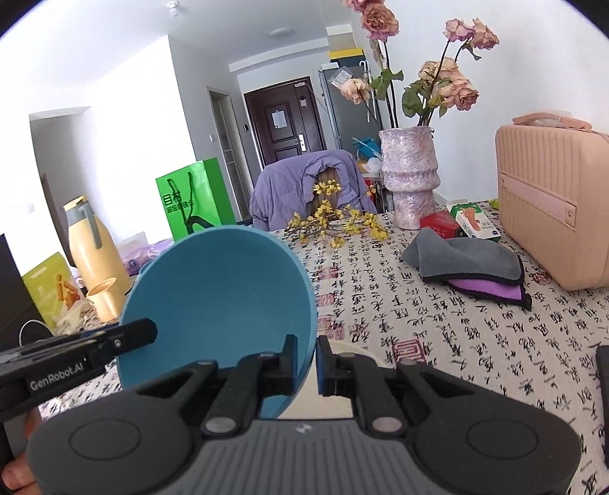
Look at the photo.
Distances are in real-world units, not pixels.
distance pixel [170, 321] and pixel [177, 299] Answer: 0.017 meters
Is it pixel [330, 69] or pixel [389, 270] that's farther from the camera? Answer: pixel [330, 69]
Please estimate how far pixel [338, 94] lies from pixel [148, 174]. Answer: 2.289 meters
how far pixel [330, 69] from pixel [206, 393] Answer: 3.302 meters
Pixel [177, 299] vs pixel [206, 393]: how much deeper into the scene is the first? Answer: 0.115 meters
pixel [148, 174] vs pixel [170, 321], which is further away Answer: pixel [148, 174]
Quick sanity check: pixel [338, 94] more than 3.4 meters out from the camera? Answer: nope
